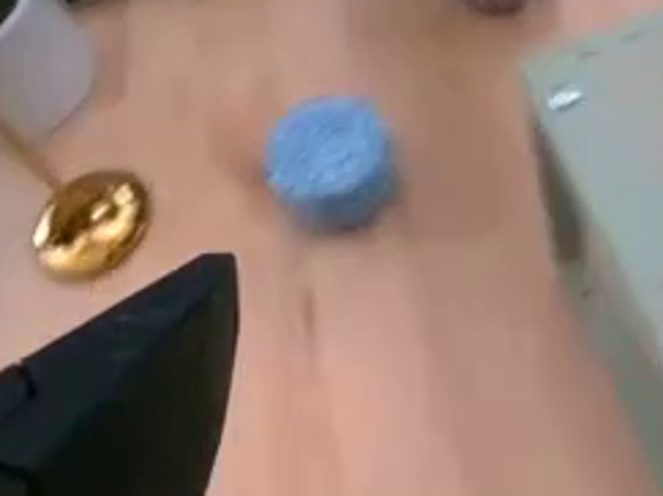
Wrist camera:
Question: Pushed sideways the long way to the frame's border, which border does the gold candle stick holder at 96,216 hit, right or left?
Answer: right

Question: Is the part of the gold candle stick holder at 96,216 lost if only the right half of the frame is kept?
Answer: yes

